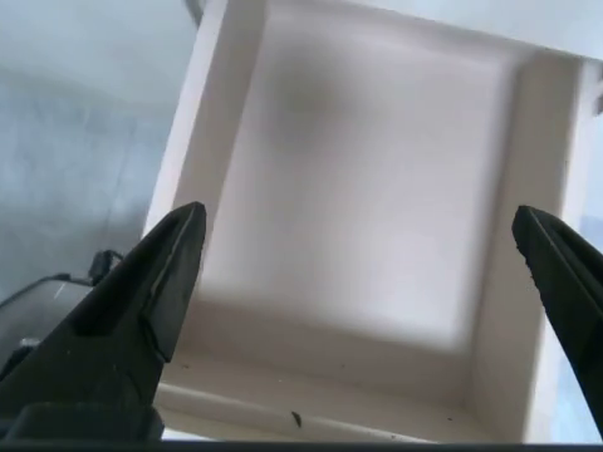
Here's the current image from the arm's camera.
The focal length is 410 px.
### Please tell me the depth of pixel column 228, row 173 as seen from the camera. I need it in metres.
0.493 metres or so.

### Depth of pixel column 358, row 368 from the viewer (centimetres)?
It's 46.9 centimetres away.

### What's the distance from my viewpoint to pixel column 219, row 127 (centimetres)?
Roughly 43.9 centimetres from the viewpoint.

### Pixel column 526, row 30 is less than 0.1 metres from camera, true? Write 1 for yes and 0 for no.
0

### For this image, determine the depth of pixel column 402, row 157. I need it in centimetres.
I'd say 49.1 centimetres.

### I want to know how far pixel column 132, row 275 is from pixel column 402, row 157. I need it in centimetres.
Estimated: 44.1 centimetres.

